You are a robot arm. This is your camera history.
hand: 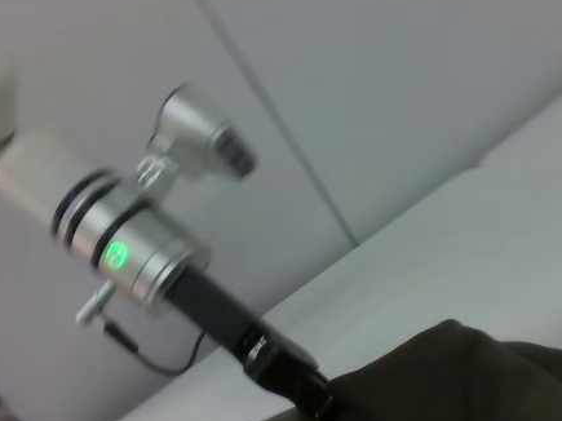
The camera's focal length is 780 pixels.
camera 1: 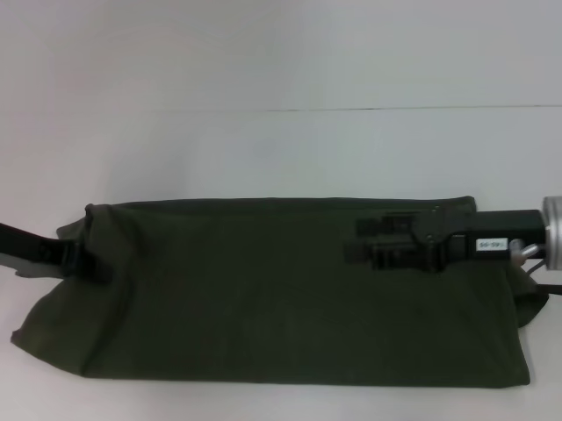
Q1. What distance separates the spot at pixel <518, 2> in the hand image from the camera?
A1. About 35.5 in

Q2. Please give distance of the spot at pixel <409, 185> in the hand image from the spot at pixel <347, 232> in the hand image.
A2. About 3.6 in

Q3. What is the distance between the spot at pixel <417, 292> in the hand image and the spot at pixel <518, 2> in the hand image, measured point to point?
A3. About 16.2 in

